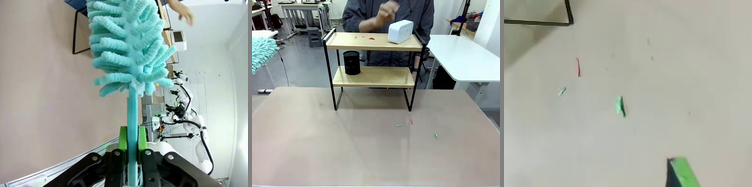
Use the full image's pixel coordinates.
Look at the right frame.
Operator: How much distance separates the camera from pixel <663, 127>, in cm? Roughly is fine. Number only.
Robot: 45
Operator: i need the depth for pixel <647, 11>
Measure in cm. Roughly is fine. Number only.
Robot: 46
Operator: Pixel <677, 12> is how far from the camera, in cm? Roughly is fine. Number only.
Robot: 42
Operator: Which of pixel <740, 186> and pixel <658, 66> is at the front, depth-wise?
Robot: pixel <740, 186>
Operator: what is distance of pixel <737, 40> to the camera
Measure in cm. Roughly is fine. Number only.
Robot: 36
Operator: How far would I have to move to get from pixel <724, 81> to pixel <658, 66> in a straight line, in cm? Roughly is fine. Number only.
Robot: 10
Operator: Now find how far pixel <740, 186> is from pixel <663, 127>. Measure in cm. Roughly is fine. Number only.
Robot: 13
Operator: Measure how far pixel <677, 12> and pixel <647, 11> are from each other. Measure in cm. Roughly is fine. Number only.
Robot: 5
